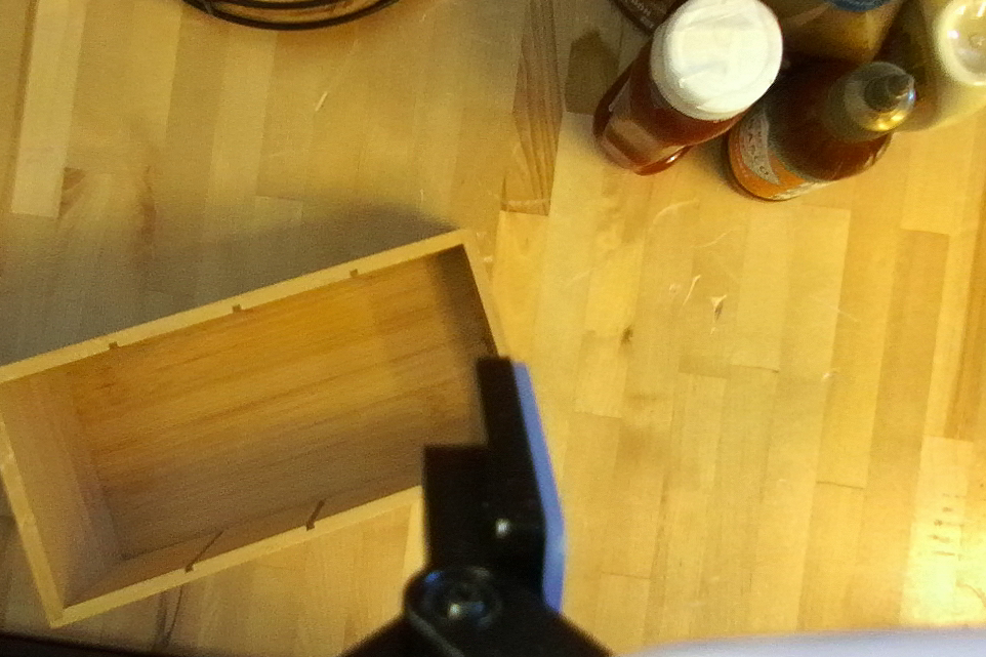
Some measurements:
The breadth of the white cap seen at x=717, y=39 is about 5.8 cm.
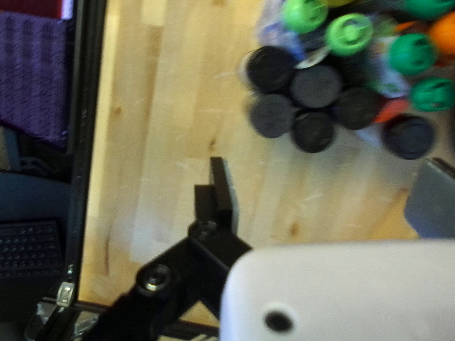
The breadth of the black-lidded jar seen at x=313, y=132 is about 4.3 cm.
